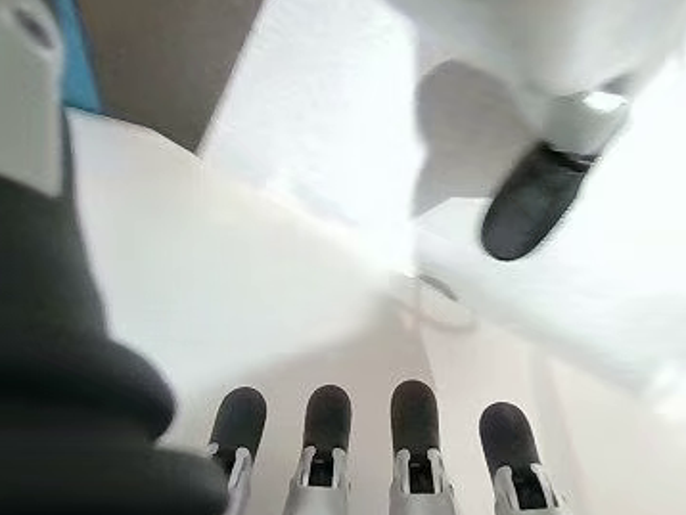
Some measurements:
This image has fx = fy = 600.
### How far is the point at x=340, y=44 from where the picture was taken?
0.574 m

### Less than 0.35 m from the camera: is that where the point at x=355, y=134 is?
no

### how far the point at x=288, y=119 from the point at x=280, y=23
0.088 m

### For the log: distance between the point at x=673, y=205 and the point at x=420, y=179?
0.221 m

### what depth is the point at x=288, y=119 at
0.585 m

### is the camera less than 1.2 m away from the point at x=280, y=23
yes

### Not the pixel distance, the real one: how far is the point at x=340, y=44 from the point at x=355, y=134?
0.084 m

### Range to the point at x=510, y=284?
0.557 m

